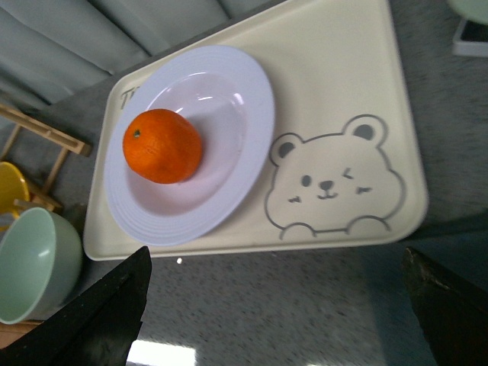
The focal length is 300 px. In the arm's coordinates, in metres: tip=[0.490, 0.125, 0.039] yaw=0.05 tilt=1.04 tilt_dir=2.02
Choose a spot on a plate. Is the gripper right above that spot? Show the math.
Plate: at (244, 113)
Spot straight below the gripper: (367, 286)
Error right in the picture ~ -0.090 m
Error up in the picture ~ 0.165 m
Picture right, in the arm's axes = (cos(yaw), sin(yaw)) = (cos(0.05), sin(0.05)) = (0.999, 0.050)
Picture up, in the arm's axes = (-sin(yaw), cos(yaw)) = (-0.050, 0.999)
Move = error right * picture right + error up * picture up = -0.090 * (0.999, 0.050) + 0.165 * (-0.050, 0.999) = (-0.098, 0.160) m
Goal = tip + move = (0.490, 0.125) + (-0.098, 0.160) = (0.392, 0.285) m
Length of the move = sqrt((-0.098)**2 + 0.160**2) = 0.188 m
Lined up (within 0.02 m)? 0.188 >= 0.02, so no
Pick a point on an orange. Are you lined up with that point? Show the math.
Orange: at (162, 146)
Spot straight below the gripper: (367, 286)
Error right in the picture ~ -0.153 m
Error up in the picture ~ 0.127 m
Picture right, in the arm's axes = (cos(yaw), sin(yaw)) = (cos(0.05), sin(0.05)) = (0.999, 0.050)
Picture up, in the arm's axes = (-sin(yaw), cos(yaw)) = (-0.050, 0.999)
Move = error right * picture right + error up * picture up = -0.153 * (0.999, 0.050) + 0.127 * (-0.050, 0.999) = (-0.159, 0.119) m
Goal = tip + move = (0.490, 0.125) + (-0.159, 0.119) = (0.331, 0.244) m
Length of the move = sqrt((-0.159)**2 + 0.119**2) = 0.199 m
Lined up (within 0.02 m)? 0.199 >= 0.02, so no
